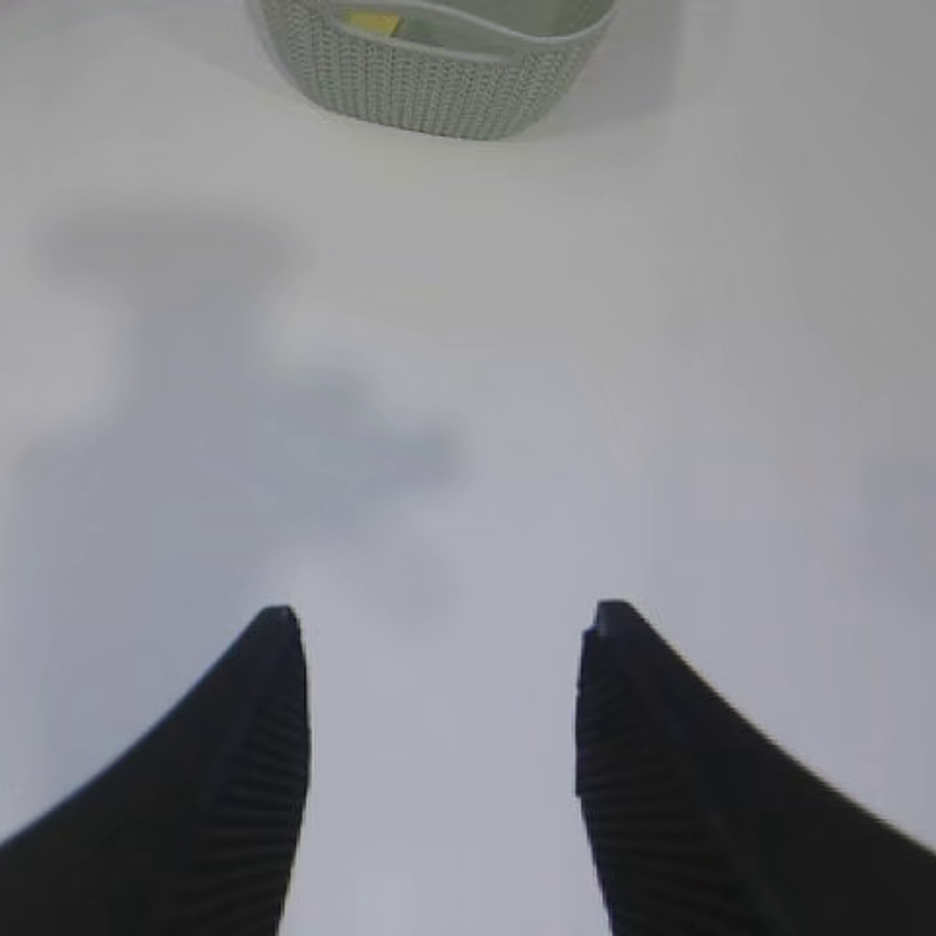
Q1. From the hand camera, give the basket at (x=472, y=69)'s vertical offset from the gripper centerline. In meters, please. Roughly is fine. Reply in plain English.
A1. 0.05 meters up.

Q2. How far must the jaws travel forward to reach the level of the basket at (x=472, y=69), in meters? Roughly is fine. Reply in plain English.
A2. 0.30 meters along the approach axis.

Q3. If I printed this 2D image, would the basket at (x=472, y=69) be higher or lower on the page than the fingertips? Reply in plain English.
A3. The basket at (x=472, y=69) is higher in the 2D image.

